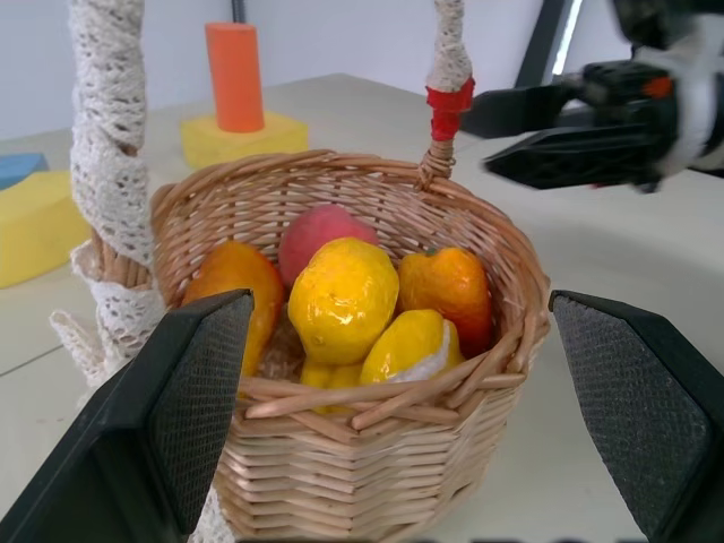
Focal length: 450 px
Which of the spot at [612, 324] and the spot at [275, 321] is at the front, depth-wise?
That's the spot at [612, 324].
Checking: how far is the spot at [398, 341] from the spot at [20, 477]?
I'd say 19.1 centimetres.
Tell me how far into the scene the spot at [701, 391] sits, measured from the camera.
Estimated at 6.1 centimetres.
